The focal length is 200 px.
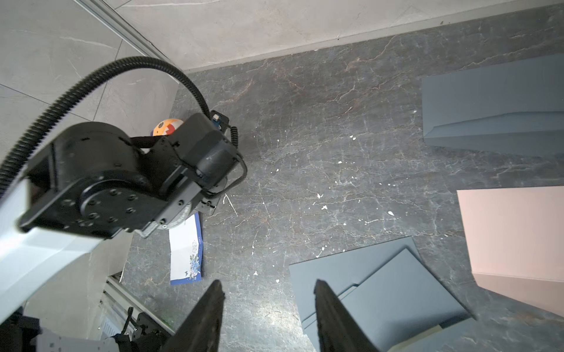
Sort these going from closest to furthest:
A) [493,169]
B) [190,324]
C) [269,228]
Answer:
1. [190,324]
2. [493,169]
3. [269,228]

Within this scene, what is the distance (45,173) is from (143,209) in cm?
7.0

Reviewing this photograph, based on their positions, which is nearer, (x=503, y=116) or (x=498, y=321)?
(x=498, y=321)

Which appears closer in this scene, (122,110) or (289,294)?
(289,294)

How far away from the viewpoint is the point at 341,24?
44.6cm

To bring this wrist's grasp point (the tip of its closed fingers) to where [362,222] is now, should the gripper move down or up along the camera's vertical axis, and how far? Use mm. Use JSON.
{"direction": "down", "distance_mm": 26}

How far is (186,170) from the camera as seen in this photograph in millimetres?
181

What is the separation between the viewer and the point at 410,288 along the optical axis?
0.301m

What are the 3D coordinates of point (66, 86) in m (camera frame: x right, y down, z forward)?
(-0.547, -0.225, 0.526)

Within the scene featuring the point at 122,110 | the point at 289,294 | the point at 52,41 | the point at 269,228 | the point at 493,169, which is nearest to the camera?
the point at 493,169

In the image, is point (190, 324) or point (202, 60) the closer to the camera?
point (190, 324)

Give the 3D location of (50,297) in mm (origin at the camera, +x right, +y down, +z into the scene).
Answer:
(-610, 312, 544)

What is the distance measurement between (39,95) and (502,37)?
38.02 inches

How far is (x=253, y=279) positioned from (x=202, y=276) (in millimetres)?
144

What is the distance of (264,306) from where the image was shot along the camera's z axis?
15.71 inches

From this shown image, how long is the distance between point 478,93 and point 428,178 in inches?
5.87

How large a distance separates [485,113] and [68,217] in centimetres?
51.9

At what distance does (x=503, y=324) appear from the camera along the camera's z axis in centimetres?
25.5

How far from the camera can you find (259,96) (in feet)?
1.734

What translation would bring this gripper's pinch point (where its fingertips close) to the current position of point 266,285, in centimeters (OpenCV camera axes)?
(-1.2, 16.0, 31.2)

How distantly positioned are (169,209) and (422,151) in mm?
389

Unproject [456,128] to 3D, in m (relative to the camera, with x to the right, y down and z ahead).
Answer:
(0.301, -0.073, 0.320)

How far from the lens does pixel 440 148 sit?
32.4 centimetres

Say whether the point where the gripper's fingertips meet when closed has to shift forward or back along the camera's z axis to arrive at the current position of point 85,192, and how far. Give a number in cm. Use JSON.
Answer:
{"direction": "forward", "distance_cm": 3.8}

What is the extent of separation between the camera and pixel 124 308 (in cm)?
57.9

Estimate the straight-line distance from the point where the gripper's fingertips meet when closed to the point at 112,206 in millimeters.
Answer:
133

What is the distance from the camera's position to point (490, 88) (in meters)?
0.313
